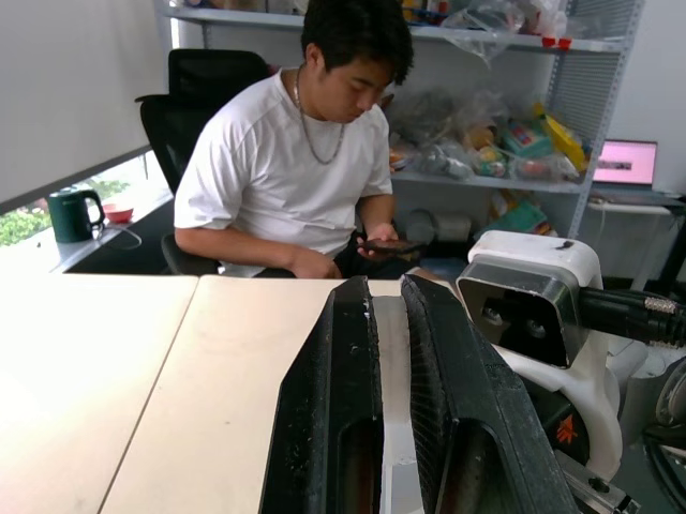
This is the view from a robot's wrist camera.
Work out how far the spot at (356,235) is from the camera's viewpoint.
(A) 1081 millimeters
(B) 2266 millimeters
A
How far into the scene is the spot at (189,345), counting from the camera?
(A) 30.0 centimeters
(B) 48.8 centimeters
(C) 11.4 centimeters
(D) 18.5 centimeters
B
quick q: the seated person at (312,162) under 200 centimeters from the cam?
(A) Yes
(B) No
A
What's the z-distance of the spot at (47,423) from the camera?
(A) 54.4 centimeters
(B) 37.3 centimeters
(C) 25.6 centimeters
B
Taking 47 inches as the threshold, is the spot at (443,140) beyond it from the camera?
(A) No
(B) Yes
B
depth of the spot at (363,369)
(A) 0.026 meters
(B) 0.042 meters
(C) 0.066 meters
C
